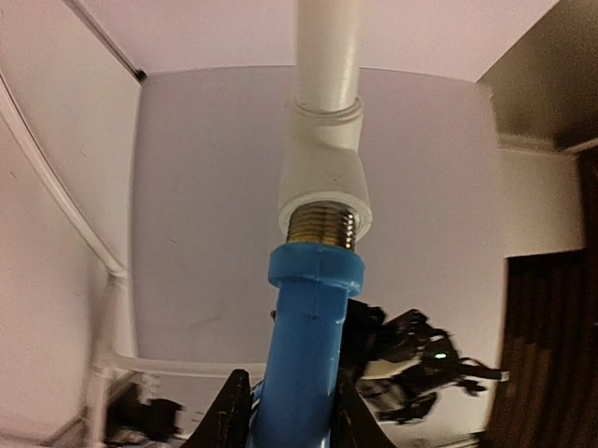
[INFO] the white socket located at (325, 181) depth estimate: 87 millimetres
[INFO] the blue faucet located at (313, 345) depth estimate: 72 millimetres
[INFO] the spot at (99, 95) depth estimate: 535 millimetres
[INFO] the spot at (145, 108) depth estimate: 737 millimetres
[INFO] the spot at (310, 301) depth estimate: 75 millimetres
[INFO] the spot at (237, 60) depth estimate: 714 millimetres
